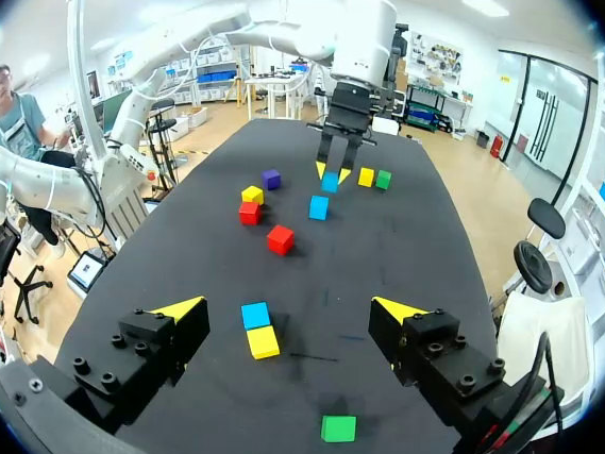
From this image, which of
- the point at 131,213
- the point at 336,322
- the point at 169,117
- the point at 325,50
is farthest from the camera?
the point at 169,117

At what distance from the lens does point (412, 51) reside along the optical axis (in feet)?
9.632

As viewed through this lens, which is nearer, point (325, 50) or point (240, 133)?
point (325, 50)

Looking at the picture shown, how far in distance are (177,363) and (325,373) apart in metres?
0.209

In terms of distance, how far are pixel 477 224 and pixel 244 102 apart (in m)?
3.933

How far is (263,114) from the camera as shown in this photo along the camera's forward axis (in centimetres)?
302.3

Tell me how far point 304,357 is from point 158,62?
0.865 m

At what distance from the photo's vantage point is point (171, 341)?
0.222 ft

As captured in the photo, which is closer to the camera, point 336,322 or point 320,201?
point 336,322

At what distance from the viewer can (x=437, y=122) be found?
135.92 inches

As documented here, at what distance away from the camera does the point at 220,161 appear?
0.566 metres

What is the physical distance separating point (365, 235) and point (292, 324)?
8.01 inches

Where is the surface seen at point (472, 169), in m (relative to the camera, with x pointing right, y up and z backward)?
(2.341, 0.770, -2.360)

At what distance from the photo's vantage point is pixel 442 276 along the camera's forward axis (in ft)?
1.058

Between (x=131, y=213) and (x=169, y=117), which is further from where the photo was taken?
(x=169, y=117)

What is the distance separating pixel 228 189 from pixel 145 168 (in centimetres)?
35.5

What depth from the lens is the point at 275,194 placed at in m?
0.464

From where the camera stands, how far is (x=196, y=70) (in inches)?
127.87

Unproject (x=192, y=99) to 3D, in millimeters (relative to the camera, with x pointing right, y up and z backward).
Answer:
(-2073, 2425, -3404)

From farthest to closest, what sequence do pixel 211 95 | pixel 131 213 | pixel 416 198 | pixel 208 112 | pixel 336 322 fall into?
1. pixel 211 95
2. pixel 208 112
3. pixel 131 213
4. pixel 416 198
5. pixel 336 322

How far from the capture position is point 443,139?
3.092 metres

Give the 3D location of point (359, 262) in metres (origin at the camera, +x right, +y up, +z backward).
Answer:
(0.091, -0.056, -0.345)

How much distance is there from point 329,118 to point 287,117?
282.5cm
